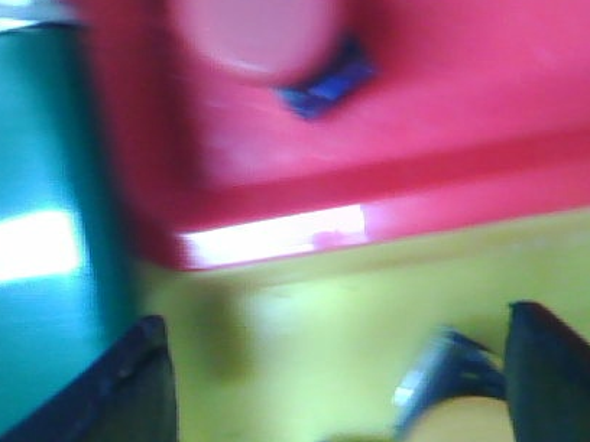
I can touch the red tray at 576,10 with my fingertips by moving 7.4 centimeters right, 3.9 centimeters up and 13.6 centimeters forward.
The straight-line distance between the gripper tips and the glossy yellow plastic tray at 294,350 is 13.0 centimeters.
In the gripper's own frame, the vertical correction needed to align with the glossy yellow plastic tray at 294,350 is 7.1 centimeters down.
